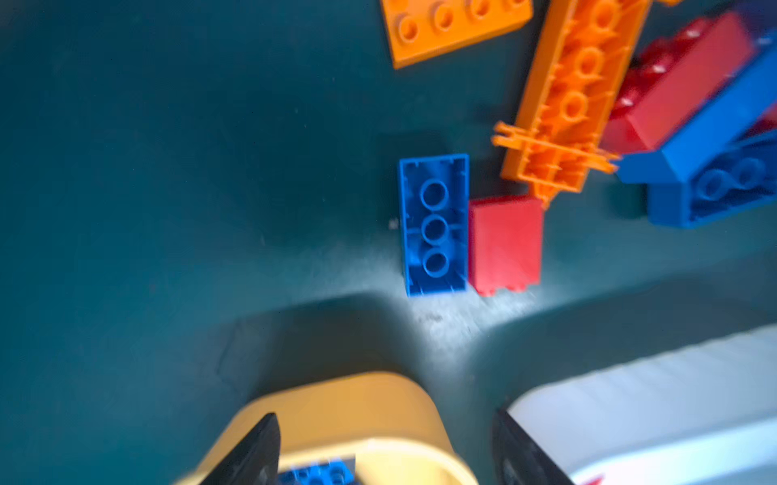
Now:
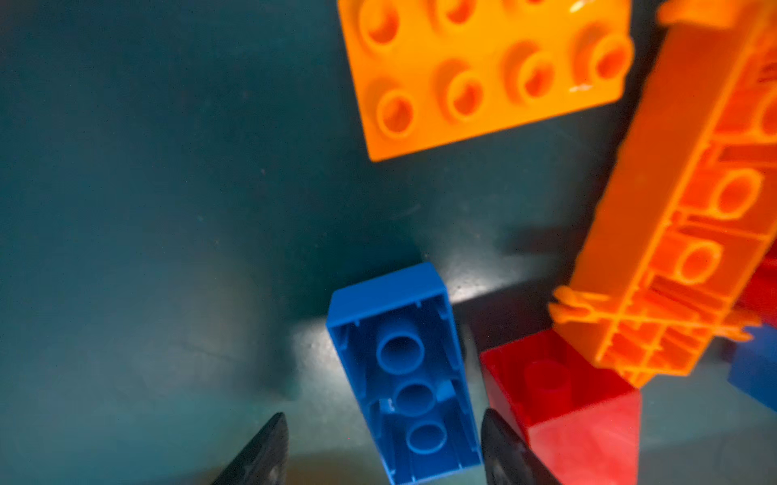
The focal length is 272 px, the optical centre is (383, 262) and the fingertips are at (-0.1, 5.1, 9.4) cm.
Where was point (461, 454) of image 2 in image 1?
[453, 279]
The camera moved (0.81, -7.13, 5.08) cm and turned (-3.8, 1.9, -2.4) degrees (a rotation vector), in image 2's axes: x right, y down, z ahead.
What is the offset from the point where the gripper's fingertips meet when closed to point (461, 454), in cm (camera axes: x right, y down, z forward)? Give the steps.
Match in image 1: (453, 279)
Lens distortion: small
Without the rotation = (453, 279) rotated by (3.8, -1.9, 2.4) degrees = (443, 264)
Parallax in y = 264 - 454 = -190 px
Pixels from centre = 264 - 262 = 2 px
Depth = (focal length · move down - pixels from centre · move ahead) / parallax = (272 · (-7.13) - 2 · 5.08) / (-190) = (-1939.36 - 10.16) / (-190) = -1949.52 / (-190) = 10.3 cm
Right of the camera ≈ 3.0 cm
Down from the camera ≈ 6.8 cm
Offset = (right, down, depth) - fingertips = (3.0, 6.8, 10.3) - (-0.1, 5.1, 9.4) = (3.1, 1.7, 0.9) cm
Would the fingertips close on that exact spot? no
